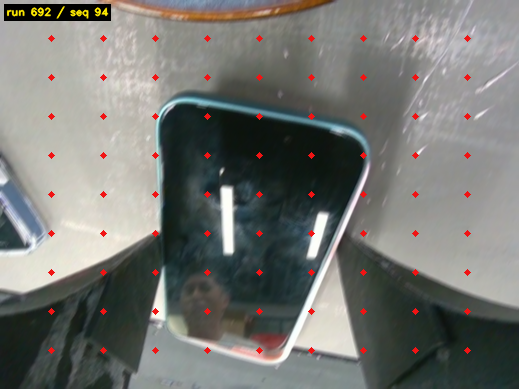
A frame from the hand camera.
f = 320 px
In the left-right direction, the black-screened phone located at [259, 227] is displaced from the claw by 0.4 cm to the right.
